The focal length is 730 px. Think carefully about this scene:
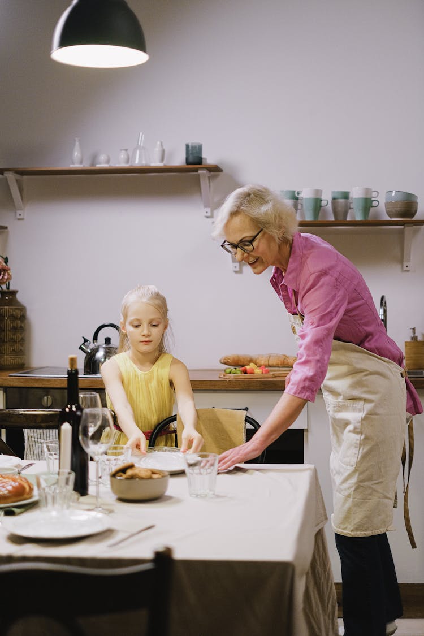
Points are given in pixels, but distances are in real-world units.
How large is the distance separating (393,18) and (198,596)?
2.98 metres

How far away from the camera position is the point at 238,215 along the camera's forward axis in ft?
6.53

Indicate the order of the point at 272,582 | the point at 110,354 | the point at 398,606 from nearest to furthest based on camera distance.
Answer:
the point at 272,582 < the point at 398,606 < the point at 110,354

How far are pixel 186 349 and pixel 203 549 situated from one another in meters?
2.30

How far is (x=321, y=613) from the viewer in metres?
1.62

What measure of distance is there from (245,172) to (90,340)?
3.61ft

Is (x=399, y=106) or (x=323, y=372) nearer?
(x=323, y=372)

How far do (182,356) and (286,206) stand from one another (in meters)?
1.60

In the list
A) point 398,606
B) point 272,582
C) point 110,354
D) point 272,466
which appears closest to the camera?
point 272,582

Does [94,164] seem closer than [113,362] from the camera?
No

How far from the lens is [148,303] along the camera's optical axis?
2352 millimetres

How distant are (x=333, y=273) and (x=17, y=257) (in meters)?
2.11

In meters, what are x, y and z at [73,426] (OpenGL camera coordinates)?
(-0.30, -0.24, -1.60)

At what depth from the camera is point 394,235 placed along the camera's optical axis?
11.2 feet

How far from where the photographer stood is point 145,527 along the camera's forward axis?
1334 millimetres

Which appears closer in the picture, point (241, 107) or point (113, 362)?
point (113, 362)

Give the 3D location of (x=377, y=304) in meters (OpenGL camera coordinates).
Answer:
(0.77, 0.06, -3.42)

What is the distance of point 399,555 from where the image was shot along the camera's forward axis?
9.75 feet

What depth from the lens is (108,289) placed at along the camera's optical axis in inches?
141

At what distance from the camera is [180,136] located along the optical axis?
349 centimetres

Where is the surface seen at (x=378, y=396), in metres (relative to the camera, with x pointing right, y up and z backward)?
(0.47, -0.22, -2.06)

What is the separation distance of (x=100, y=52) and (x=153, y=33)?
1.52 metres

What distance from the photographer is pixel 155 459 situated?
72.9 inches
